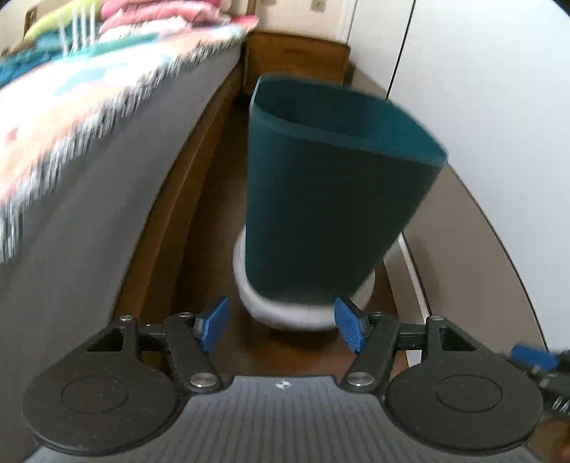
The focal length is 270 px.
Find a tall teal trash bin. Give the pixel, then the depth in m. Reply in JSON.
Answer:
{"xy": [328, 185], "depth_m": 0.222}

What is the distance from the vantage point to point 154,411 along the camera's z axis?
44 mm

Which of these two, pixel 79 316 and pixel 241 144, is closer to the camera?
pixel 79 316

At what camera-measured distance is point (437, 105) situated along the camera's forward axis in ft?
1.584

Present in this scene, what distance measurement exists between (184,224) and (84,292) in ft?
0.880

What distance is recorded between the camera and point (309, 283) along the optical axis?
1.156 ft

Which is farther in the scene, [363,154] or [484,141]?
[484,141]

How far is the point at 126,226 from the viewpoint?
268 millimetres

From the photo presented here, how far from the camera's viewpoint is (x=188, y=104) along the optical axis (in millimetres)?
436

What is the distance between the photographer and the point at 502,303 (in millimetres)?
305

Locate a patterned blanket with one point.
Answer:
(71, 107)

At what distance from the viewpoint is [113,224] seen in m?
0.237

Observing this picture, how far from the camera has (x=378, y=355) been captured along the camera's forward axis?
6.9 centimetres

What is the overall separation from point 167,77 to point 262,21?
4.351ft

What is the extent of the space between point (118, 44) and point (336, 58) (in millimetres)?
988

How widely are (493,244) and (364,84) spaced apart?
885mm

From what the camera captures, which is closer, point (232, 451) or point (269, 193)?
point (232, 451)

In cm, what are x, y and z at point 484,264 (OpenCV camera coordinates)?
(34.1, 4.4, 35.9)

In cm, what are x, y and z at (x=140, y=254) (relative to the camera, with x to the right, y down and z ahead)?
(-18.3, 2.1, 30.3)
